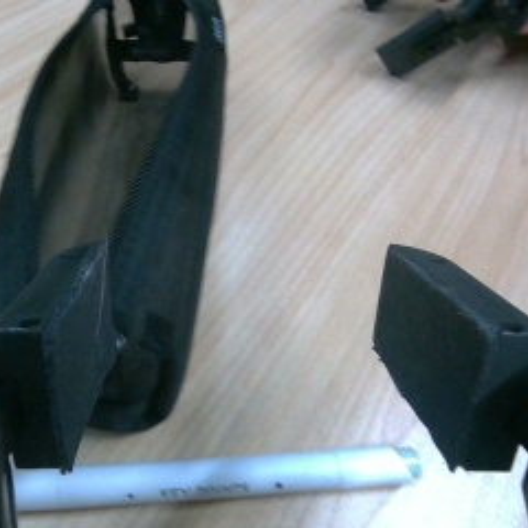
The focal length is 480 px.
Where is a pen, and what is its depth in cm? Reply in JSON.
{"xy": [210, 476], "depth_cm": 15.7}
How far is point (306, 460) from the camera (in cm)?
16.0
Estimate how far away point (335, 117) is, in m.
0.277
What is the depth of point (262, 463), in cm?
16.0
